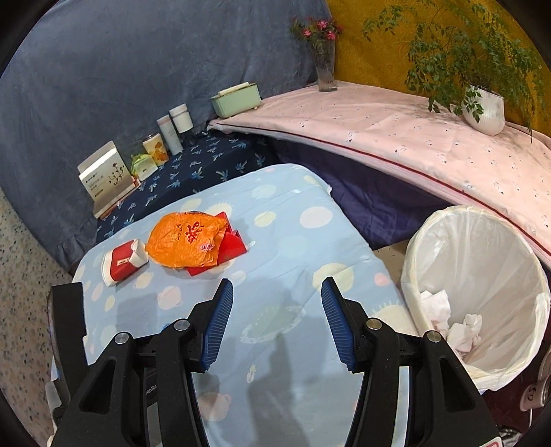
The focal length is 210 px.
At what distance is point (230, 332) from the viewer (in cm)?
21.3

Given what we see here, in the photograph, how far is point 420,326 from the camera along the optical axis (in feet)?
0.508

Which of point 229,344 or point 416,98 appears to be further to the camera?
point 416,98

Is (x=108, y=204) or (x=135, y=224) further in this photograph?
(x=108, y=204)

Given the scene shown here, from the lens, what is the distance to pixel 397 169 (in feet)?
1.050

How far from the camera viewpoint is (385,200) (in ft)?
1.871

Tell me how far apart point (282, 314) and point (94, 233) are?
964 millimetres

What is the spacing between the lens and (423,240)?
22.3 cm

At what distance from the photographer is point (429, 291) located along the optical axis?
33.4cm

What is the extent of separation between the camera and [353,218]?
718 mm

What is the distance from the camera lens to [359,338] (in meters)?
0.071

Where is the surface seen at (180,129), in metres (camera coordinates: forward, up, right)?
(0.806, 0.457, -0.431)

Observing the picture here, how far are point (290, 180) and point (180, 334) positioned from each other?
0.363 metres

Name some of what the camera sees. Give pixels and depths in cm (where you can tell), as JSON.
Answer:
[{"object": "orange bag", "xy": [186, 239], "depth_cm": 26.3}, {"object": "white lined bin", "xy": [482, 292]}, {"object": "pink covered table", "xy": [413, 138], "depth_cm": 36.3}, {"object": "potted plant", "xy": [482, 107]}, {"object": "green box", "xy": [237, 98], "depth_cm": 73.4}]

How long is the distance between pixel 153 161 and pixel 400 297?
0.927m

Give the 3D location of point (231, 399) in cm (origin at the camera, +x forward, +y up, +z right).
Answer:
(15.7, -16.5, -4.4)

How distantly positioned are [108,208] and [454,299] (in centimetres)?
105.9

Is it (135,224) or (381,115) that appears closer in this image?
(135,224)
